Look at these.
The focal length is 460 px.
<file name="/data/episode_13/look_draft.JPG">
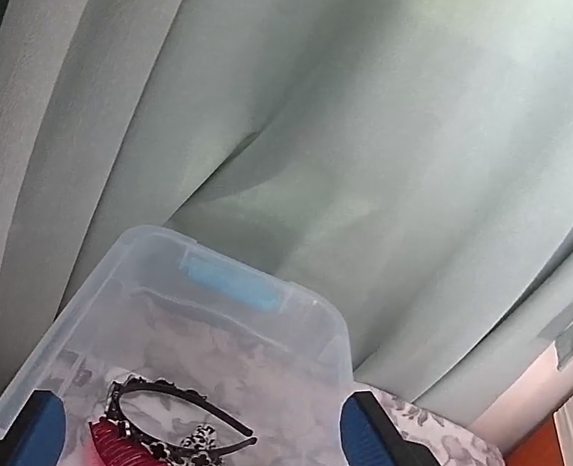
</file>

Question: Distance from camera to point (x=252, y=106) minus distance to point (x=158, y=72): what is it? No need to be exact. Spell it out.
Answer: six centimetres

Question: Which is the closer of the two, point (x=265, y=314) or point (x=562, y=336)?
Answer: point (x=265, y=314)

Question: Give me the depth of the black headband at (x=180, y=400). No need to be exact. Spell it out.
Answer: forty-five centimetres

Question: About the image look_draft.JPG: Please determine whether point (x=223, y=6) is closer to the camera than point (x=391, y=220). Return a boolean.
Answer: true

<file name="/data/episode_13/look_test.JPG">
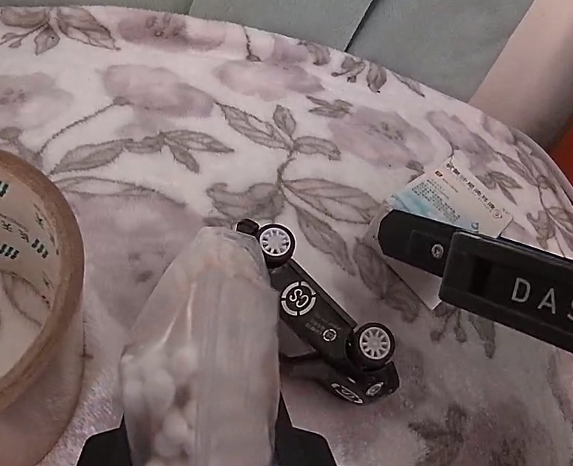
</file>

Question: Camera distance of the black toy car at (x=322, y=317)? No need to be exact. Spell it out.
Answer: fourteen centimetres

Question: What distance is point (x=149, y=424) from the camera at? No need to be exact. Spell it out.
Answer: eight centimetres

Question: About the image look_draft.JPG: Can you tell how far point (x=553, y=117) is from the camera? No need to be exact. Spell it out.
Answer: thirty-nine centimetres

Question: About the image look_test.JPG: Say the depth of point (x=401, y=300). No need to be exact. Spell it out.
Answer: twenty-one centimetres

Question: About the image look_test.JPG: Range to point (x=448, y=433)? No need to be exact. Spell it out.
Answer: sixteen centimetres

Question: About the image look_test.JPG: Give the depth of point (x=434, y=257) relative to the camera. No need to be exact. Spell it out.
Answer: fourteen centimetres

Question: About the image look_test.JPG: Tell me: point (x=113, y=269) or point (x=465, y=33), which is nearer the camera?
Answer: point (x=113, y=269)

